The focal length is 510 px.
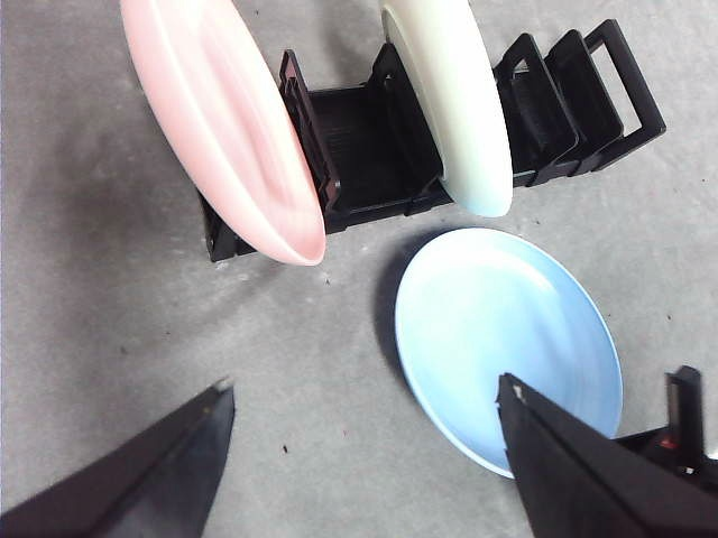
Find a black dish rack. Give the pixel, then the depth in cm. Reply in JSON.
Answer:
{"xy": [370, 146], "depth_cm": 42.6}

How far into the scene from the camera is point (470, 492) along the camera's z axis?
38.2 cm

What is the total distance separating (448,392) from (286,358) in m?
0.131

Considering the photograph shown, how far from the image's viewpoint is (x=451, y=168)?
0.332 meters

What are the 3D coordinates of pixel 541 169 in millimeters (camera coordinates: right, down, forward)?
(157, -90, 463)

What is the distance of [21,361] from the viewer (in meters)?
0.307

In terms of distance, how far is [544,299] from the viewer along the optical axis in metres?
0.454

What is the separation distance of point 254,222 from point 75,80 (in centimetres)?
23.3

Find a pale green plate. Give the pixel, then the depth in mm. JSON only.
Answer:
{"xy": [449, 101], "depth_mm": 279}

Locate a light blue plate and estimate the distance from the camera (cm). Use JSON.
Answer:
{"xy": [505, 325], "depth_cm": 43.6}

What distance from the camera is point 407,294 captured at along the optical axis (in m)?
0.406

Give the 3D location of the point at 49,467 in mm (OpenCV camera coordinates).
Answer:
(-185, 116, 297)

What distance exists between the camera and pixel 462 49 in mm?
259

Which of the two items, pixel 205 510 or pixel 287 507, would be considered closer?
pixel 205 510

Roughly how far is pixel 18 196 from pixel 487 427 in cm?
37.0

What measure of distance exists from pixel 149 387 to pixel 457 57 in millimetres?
269

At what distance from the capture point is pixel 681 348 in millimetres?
498

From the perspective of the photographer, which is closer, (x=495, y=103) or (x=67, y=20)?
(x=495, y=103)

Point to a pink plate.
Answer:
(219, 124)

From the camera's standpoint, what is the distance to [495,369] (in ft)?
1.378

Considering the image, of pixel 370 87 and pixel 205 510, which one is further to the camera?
pixel 370 87
